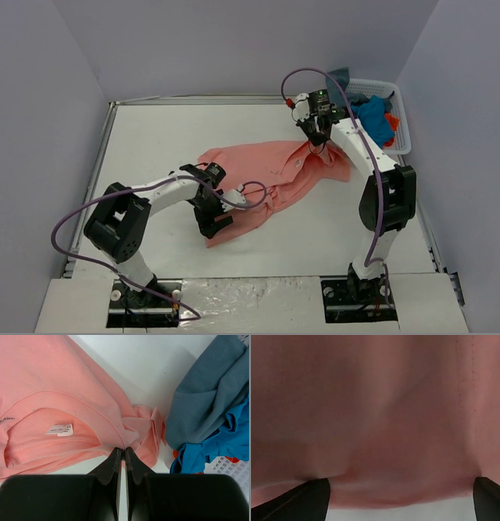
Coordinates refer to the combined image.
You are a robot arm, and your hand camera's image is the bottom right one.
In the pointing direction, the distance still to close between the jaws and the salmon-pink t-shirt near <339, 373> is 1.3cm.
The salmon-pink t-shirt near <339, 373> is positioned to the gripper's left.
